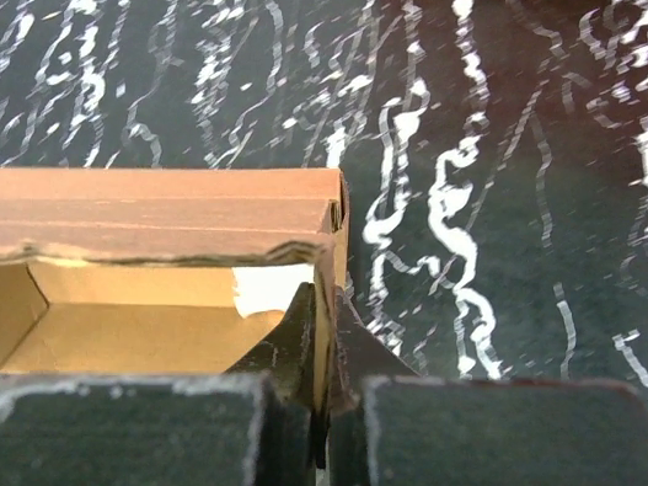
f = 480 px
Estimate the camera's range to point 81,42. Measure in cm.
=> Roughly 39.6 cm.
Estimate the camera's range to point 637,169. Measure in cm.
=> Roughly 27.8 cm.
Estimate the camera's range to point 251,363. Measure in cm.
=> Roughly 8.7 cm.
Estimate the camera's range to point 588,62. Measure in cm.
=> Roughly 30.7 cm.
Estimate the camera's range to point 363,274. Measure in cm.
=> Roughly 28.6 cm.
